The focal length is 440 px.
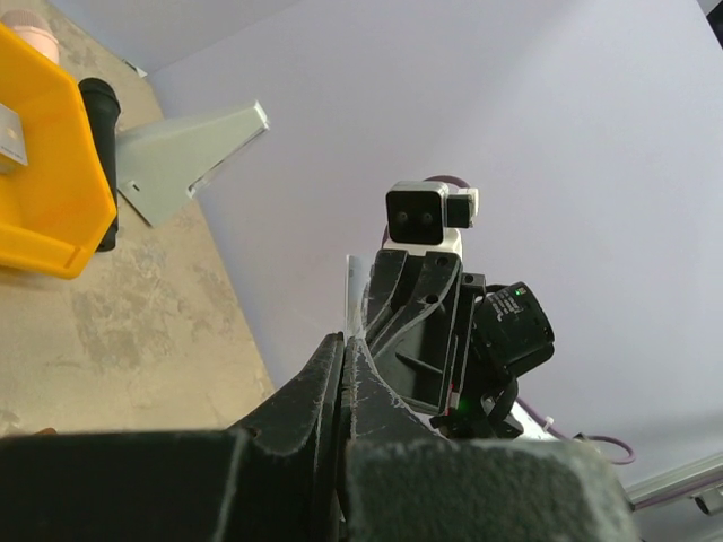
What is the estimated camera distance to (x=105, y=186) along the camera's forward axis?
0.371 m

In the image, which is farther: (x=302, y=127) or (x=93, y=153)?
(x=302, y=127)

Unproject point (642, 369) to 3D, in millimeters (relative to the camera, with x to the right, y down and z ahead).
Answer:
(460, 160, 734)

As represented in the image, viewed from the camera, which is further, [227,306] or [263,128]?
[227,306]

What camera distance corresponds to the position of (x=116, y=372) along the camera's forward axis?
40.9 cm

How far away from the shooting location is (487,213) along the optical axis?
765 mm

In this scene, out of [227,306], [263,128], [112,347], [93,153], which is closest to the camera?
[93,153]

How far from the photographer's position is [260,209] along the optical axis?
2.624 ft

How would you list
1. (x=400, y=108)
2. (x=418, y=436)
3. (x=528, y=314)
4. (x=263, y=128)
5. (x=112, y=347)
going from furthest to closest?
1. (x=400, y=108)
2. (x=263, y=128)
3. (x=112, y=347)
4. (x=528, y=314)
5. (x=418, y=436)

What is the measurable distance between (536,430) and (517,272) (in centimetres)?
38.0

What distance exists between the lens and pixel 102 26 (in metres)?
0.674

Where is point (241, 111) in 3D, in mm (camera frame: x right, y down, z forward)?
(-156, -200, 536)

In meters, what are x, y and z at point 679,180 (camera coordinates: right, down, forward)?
(0.527, -0.161, 0.738)

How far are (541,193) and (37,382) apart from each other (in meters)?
0.731

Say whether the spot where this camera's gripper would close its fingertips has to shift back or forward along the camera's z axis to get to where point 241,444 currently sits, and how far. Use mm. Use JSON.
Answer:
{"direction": "back", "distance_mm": 110}

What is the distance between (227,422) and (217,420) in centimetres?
2.6

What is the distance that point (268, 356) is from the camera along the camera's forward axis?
78.9 centimetres

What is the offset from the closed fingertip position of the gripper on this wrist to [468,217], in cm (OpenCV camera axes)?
(7.9, -6.5, 16.5)

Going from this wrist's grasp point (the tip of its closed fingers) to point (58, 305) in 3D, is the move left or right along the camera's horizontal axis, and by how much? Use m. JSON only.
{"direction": "left", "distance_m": 0.258}

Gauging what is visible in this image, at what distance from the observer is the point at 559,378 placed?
2.444 feet

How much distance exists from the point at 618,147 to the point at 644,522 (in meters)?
0.627

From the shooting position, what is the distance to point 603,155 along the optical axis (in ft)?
2.463

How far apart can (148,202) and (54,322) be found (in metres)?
0.239

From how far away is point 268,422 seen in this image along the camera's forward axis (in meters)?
0.079

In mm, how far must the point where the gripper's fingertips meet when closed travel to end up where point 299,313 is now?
652

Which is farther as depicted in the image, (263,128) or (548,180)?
(548,180)

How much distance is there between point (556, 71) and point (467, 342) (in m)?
0.681
